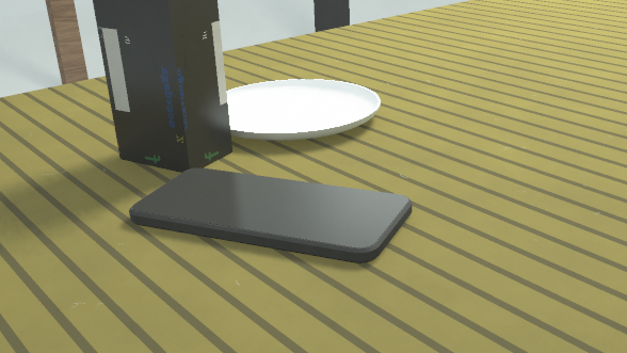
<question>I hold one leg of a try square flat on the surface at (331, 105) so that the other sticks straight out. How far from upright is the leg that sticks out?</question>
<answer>Approximately 0°.</answer>
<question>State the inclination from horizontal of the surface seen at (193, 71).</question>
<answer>Approximately 90°.</answer>
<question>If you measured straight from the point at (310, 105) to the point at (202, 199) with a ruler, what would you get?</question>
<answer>Approximately 19.6 cm.</answer>
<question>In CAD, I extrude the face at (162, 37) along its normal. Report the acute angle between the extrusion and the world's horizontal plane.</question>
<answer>Approximately 0°.</answer>
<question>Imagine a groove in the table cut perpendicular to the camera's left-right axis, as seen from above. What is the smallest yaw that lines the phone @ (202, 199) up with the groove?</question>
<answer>Approximately 65°.</answer>
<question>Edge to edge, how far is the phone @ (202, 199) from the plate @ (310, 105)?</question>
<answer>Approximately 5.6 cm.</answer>
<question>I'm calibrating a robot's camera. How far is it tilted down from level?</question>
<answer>Approximately 22°.</answer>
